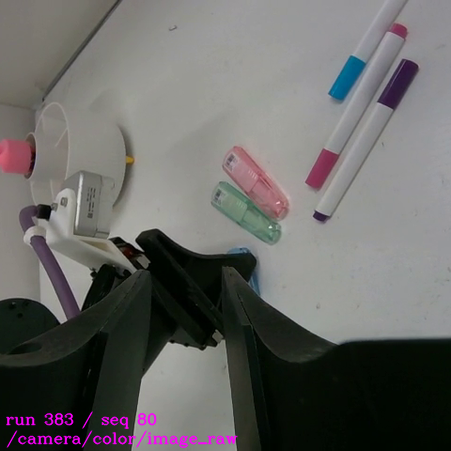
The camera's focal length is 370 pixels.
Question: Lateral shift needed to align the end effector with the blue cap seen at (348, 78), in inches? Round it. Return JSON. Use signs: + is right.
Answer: {"right_in": 5}

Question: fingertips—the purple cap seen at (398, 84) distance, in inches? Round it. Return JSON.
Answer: {"estimate_in": 8}

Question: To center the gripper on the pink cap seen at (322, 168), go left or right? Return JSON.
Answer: {"estimate": "right"}

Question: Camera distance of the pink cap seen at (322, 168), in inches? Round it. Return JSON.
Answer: {"estimate_in": 11}

